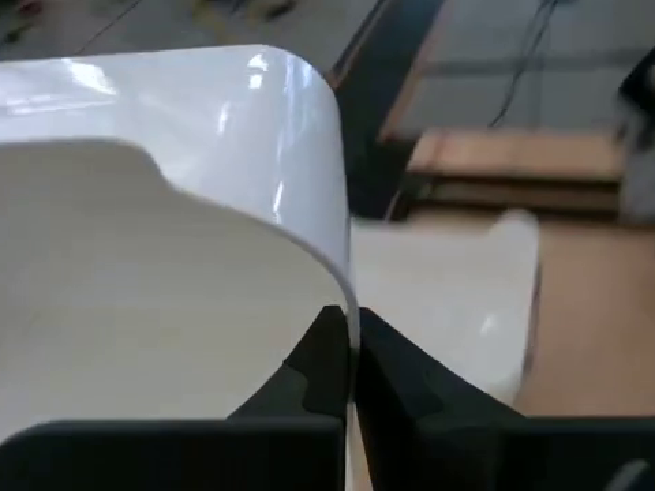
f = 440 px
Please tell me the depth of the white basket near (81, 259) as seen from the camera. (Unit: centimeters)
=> around 15.4 centimeters
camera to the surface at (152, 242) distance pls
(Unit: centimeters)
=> around 15.2 centimeters
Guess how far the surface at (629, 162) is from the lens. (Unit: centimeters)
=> around 61.0 centimeters
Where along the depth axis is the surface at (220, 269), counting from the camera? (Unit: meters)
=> around 0.156 meters
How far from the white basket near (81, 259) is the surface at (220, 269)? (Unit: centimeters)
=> around 5.0 centimeters
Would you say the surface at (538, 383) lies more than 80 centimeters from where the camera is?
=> no
